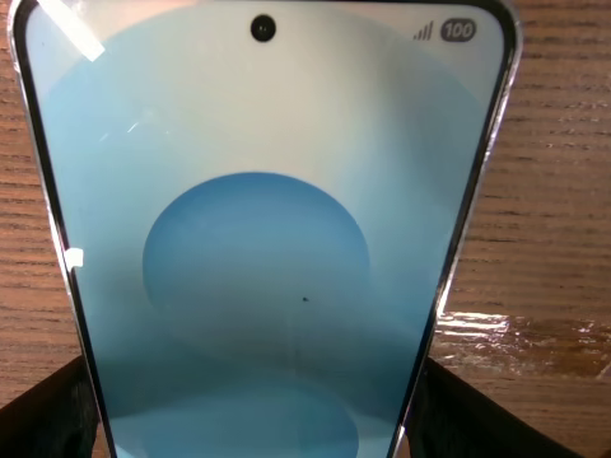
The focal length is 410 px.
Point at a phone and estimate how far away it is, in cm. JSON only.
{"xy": [264, 131], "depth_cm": 6.2}
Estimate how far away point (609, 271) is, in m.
0.09
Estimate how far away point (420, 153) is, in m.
0.06
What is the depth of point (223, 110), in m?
0.06
